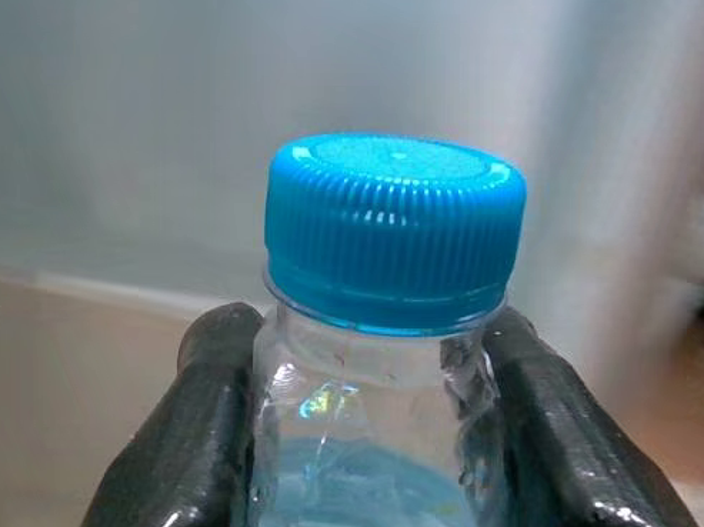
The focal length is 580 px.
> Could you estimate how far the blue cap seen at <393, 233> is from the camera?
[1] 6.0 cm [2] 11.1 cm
1
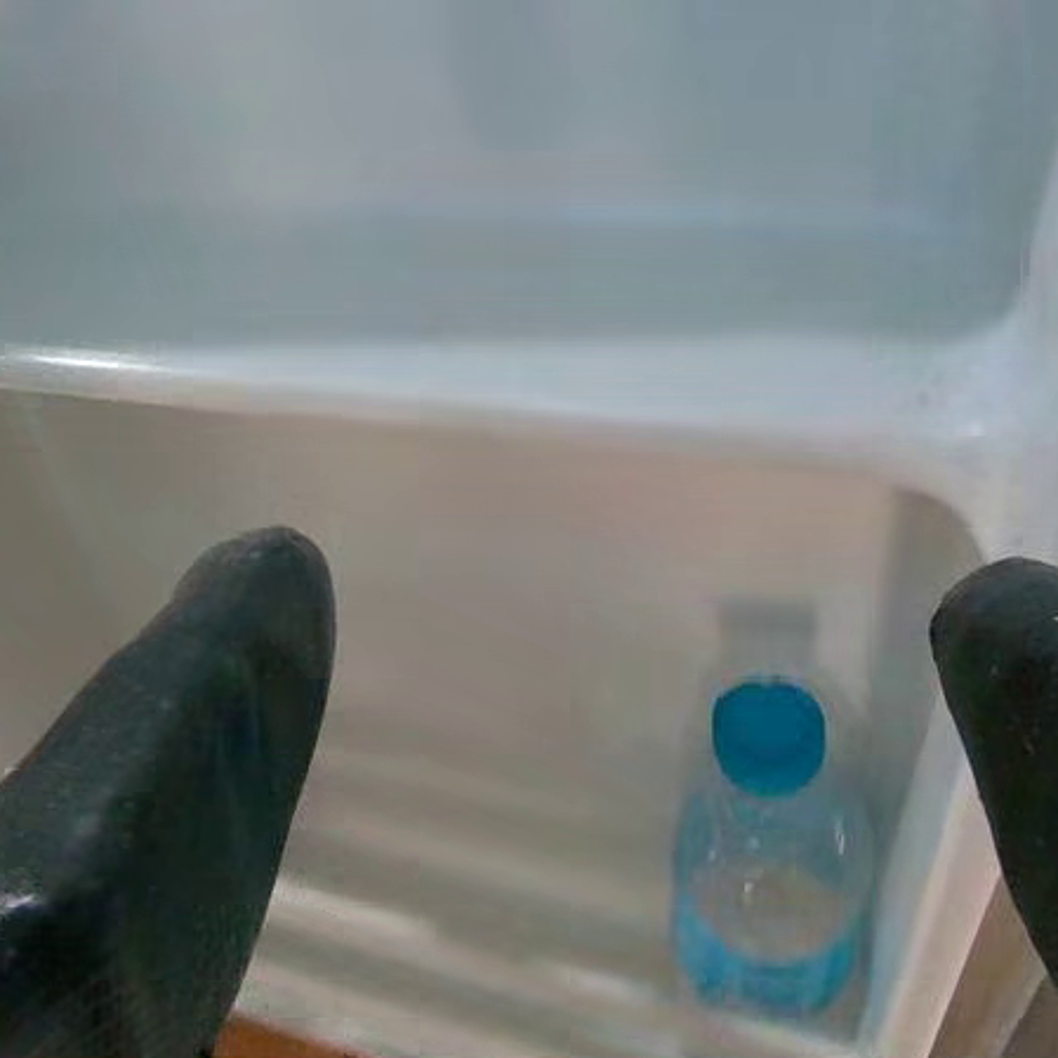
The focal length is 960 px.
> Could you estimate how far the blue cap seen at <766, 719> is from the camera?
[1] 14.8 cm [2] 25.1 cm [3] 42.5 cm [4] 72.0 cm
2
